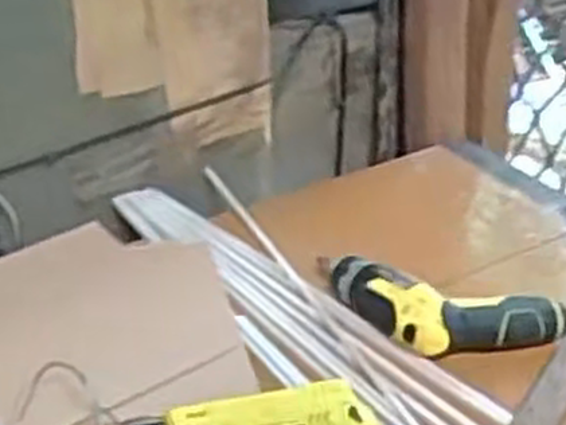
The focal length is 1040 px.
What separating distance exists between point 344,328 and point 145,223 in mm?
229

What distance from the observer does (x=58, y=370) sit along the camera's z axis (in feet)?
2.53

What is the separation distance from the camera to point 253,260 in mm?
942

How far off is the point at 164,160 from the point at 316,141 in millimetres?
252

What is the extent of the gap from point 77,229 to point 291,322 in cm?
21.4

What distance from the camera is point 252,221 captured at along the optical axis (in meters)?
0.98

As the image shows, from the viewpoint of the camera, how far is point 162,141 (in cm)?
101.3

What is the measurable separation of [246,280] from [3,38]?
29.7 centimetres

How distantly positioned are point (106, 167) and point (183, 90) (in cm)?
10.6

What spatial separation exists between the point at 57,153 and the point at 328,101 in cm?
38.4

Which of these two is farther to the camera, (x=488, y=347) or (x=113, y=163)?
(x=113, y=163)

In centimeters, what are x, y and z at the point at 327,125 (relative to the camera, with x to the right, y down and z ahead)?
(5.1, -10.1, 122.1)

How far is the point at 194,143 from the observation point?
1.03m

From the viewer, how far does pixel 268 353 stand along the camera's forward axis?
82.3 centimetres

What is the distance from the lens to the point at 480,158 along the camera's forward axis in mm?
1150

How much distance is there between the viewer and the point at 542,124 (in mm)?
1704

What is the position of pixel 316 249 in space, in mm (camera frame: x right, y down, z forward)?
(31, 34, 975)

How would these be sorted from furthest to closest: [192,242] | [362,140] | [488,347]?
[362,140] → [192,242] → [488,347]

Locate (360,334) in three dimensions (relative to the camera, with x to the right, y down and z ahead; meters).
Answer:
(0.063, 0.099, 0.854)

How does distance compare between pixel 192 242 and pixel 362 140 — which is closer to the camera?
pixel 192 242

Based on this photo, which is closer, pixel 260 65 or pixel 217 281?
pixel 217 281

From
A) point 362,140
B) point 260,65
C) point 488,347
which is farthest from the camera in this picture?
point 362,140

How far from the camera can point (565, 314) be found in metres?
0.88
